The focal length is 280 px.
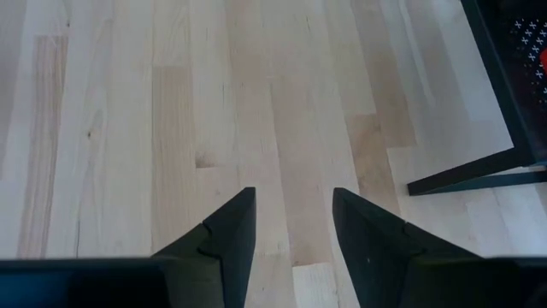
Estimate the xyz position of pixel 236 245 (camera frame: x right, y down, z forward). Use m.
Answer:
(-0.009, 0.023, 0.069)

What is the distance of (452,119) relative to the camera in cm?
38.6

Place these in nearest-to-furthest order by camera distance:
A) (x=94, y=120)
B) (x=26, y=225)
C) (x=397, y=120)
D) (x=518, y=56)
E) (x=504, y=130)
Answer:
(x=518, y=56)
(x=26, y=225)
(x=94, y=120)
(x=397, y=120)
(x=504, y=130)

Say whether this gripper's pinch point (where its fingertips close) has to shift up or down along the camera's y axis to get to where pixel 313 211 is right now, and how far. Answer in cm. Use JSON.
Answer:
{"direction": "down", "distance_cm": 4.8}

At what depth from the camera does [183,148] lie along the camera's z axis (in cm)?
31.1

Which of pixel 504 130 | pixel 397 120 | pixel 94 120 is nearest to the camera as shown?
pixel 94 120

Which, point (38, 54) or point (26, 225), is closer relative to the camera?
point (26, 225)

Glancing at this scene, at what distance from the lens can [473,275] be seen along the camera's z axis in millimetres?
43

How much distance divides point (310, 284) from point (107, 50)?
355 millimetres

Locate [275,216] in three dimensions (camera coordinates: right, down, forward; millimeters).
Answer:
(4, 70, 307)

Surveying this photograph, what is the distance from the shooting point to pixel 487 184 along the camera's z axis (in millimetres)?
363

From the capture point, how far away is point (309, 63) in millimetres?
372

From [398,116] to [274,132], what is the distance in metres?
0.17

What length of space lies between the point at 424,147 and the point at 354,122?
101 mm

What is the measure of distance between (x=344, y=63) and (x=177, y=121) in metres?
0.23

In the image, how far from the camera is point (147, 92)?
0.32 m

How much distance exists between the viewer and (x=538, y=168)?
38.4cm

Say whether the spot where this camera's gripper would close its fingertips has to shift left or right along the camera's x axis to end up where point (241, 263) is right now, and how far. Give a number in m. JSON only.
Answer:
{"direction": "left", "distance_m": 0.019}

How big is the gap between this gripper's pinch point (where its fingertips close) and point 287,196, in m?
0.21

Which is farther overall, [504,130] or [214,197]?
[504,130]

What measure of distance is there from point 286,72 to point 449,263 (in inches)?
13.30

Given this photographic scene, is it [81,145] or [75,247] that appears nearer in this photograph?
[75,247]

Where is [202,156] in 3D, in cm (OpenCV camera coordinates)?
(-7.8, 0.4, 31.3)

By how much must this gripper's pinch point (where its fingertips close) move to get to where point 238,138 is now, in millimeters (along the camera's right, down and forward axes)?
(-51, -36, 217)

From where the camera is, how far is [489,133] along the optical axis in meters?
0.39

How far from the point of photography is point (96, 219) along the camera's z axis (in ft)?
0.91

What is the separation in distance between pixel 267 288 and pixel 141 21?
35.0 cm
